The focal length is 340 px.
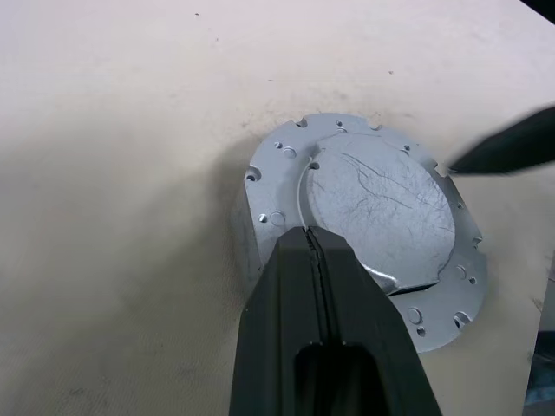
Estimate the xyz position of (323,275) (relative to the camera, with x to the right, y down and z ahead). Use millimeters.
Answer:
(10, 14, 70)

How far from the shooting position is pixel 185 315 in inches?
4.09

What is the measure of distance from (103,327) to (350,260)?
0.071m

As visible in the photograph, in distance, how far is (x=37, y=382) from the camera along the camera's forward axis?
0.276ft

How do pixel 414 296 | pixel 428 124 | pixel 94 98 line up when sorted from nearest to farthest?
1. pixel 414 296
2. pixel 94 98
3. pixel 428 124

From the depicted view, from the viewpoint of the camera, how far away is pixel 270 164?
0.113 m

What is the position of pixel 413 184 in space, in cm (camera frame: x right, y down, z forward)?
(5.0, -0.9, 12.3)

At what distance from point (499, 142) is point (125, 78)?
0.497ft

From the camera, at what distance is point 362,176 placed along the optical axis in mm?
118

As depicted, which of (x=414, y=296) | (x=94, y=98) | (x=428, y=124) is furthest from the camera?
(x=428, y=124)

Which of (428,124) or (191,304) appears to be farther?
(428,124)

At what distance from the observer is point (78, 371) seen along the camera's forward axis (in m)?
0.088

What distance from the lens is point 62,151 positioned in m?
0.117

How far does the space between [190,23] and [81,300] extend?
14.7 centimetres

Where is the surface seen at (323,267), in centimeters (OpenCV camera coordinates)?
(1.0, 1.2, 7.2)

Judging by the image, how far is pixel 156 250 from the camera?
110 millimetres

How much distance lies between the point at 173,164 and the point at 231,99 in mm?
49

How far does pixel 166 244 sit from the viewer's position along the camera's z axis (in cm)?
11.2

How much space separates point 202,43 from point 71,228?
11.5 centimetres

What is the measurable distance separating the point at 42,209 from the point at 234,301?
0.219 feet

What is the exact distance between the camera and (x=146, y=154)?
0.417 feet

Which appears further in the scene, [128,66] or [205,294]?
[128,66]

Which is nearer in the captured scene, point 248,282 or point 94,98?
point 248,282
